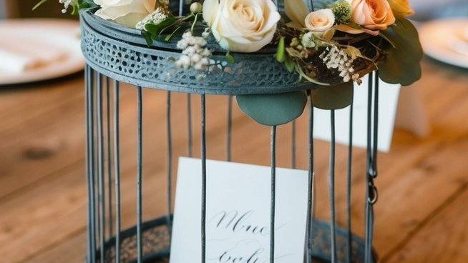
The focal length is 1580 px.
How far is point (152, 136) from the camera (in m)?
1.562
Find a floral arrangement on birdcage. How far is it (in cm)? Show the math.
Position in the image: (260, 19)
Opposite edges: (41, 1), (417, 35)
Size in the image = sqrt((417 - 41)^2 + (35 - 1)^2) = 378 px
True size: about 26.2 cm
Distance from the camera = focal length * true size / size in the image = 1580 * 26.2 / 378 = 109.5 cm
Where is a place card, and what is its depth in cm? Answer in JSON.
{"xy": [238, 236], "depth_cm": 115.2}
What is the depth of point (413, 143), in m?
1.562
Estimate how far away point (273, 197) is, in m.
1.112
